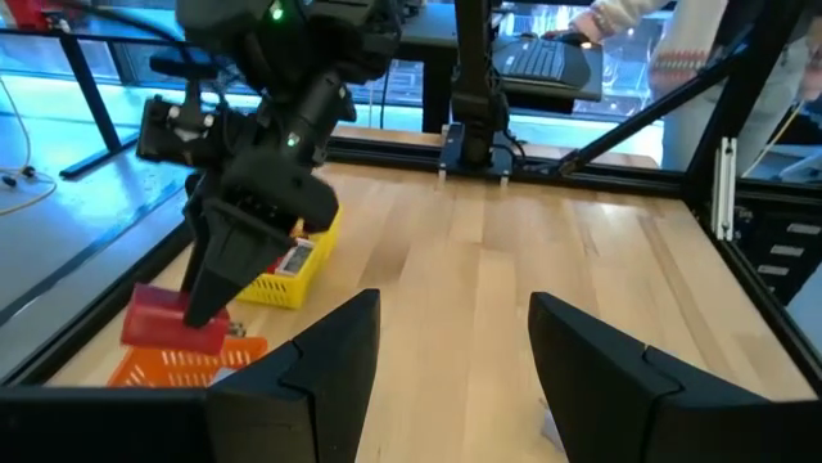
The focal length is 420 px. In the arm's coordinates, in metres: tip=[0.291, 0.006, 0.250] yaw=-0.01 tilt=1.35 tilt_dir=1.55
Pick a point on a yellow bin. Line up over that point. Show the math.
Yellow bin: pixel (275, 290)
Going straight down, the gripper lands: below the picture
Gap right in the picture ≈ -0.147 m
Gap up in the picture ≈ 0.258 m
Picture right, in the arm's axes = (cos(yaw), sin(yaw)) = (cos(-0.01), sin(-0.01)) = (1.000, -0.010)
Picture up, in the arm's axes = (-sin(yaw), cos(yaw)) = (0.010, 1.000)
Move = gap right × picture right + gap up × picture up = -0.147 × (1.000, -0.010) + 0.258 × (0.010, 1.000) = (-0.144, 0.259) m
Target = tip + move = (0.291, 0.006) + (-0.144, 0.259) = (0.147, 0.265) m
Distance to move = √((-0.144)² + 0.259²) = 0.296 m
Already lined up (within 0.02 m)? 0.296 ≥ 0.02, so no
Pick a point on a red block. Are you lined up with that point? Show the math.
Red block: pixel (156, 329)
Going straight down, the gripper lands: below the picture
Gap right in the picture ≈ -0.167 m
Gap up in the picture ≈ 0.105 m
Picture right, in the arm's axes = (cos(yaw), sin(yaw)) = (cos(-0.01), sin(-0.01)) = (1.000, -0.010)
Picture up, in the arm's axes = (-sin(yaw), cos(yaw)) = (0.010, 1.000)
Move = gap right × picture right + gap up × picture up = -0.167 × (1.000, -0.010) + 0.105 × (0.010, 1.000) = (-0.166, 0.107) m
Target = tip + move = (0.291, 0.006) + (-0.166, 0.107) = (0.125, 0.113) m
Distance to move = √((-0.166)² + 0.107²) = 0.197 m
Lined up (within 0.02 m)? 0.197 ≥ 0.02, so no
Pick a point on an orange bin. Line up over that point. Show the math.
Orange bin: pixel (152, 367)
Going straight down, the gripper lands: below the picture
Gap right in the picture ≈ -0.225 m
Gap up in the picture ≈ 0.155 m
Picture right, in the arm's axes = (cos(yaw), sin(yaw)) = (cos(-0.01), sin(-0.01)) = (1.000, -0.010)
Picture up, in the arm's axes = (-sin(yaw), cos(yaw)) = (0.010, 1.000)
Move = gap right × picture right + gap up × picture up = -0.225 × (1.000, -0.010) + 0.155 × (0.010, 1.000) = (-0.223, 0.157) m
Target = tip + move = (0.291, 0.006) + (-0.223, 0.157) = (0.068, 0.163) m
Distance to move = √((-0.223)² + 0.157²) = 0.273 m
Already lined up (within 0.02 m)? 0.273 ≥ 0.02, so no
